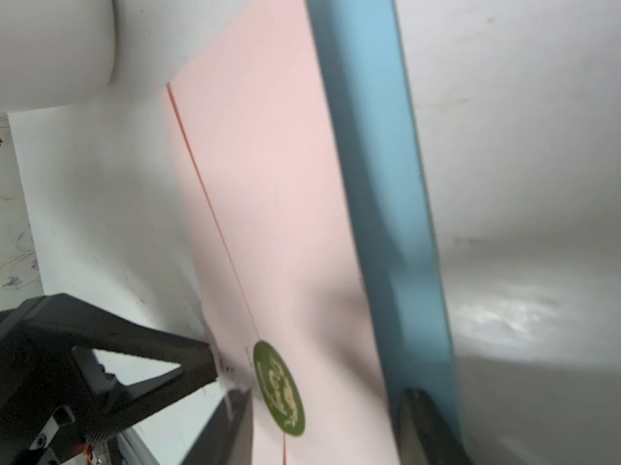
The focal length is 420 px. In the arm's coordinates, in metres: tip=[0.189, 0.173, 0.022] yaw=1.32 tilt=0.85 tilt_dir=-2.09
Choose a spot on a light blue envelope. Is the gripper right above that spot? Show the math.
Light blue envelope: pixel (381, 169)
Where the gripper would land: (370, 374)
Error right in the picture ≈ 0.000 m
Error up in the picture ≈ 0.051 m
Picture right, in the arm's axes = (cos(yaw), sin(yaw)) = (cos(1.32), sin(1.32)) = (0.248, 0.969)
Picture up, in the arm's axes = (-sin(yaw), cos(yaw)) = (-0.969, 0.248)
Move = error right × picture right + error up × picture up = 0.000 × (0.248, 0.969) + 0.051 × (-0.969, 0.248) = (-0.049, 0.013) m
Goal = tip + move = (0.189, 0.173) + (-0.049, 0.013) = (0.140, 0.186) m
Length of the move = √((-0.049)² + 0.013²) = 0.051 m
Lined up (within 0.02 m)? 0.051 ≥ 0.02, so no
